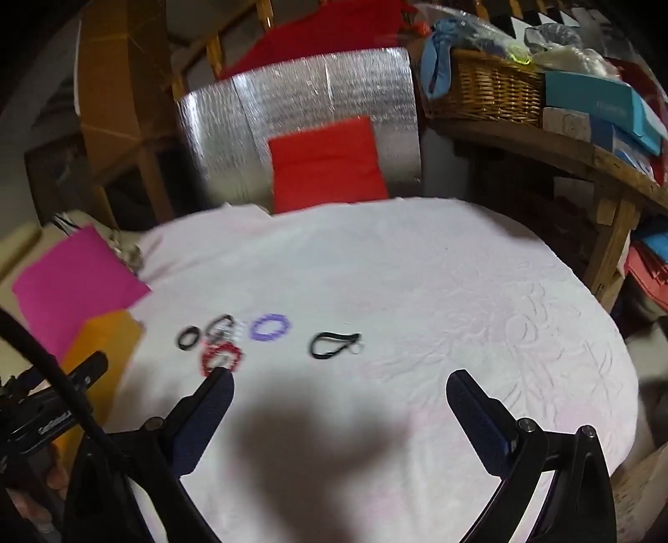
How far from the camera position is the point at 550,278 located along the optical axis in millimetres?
342

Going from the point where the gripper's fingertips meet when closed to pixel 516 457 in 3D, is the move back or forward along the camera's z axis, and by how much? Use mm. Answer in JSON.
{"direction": "back", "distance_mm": 80}

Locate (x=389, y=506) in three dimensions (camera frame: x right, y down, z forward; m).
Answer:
(0.044, 0.180, 0.159)

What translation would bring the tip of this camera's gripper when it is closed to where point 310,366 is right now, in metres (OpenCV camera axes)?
(-0.034, 0.050, 0.166)

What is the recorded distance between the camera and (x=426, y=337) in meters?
0.302

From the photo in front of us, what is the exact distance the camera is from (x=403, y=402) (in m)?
0.239

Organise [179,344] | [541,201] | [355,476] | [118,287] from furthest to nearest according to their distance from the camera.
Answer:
1. [541,201]
2. [118,287]
3. [179,344]
4. [355,476]

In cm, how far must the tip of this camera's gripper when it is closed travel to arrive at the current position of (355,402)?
14.2

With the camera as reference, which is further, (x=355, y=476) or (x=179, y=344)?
(x=179, y=344)

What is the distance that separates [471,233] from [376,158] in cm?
53.1

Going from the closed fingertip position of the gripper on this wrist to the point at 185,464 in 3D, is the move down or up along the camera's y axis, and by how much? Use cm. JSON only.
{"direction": "down", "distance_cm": 1.7}

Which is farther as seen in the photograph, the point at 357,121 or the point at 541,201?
the point at 357,121

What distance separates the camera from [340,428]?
0.229 meters

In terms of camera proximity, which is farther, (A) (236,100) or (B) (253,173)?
(B) (253,173)

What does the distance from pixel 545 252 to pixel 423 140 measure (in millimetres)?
730

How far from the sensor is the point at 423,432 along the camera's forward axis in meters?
0.208

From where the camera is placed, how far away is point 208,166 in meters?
0.939

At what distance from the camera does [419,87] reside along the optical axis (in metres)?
0.641

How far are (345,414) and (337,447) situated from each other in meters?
0.037

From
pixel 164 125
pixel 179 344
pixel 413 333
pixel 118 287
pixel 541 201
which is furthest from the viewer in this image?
pixel 164 125

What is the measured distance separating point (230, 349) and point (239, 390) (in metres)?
0.077

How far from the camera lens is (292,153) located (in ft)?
2.792

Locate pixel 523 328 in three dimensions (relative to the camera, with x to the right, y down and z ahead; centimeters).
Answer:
(25.0, 4.6, 27.8)

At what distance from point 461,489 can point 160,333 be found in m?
0.512

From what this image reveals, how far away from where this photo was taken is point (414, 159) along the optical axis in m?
0.928

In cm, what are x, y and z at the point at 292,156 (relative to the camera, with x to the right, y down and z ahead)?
(-16.9, -51.5, 85.0)

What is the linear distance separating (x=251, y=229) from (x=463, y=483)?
705mm
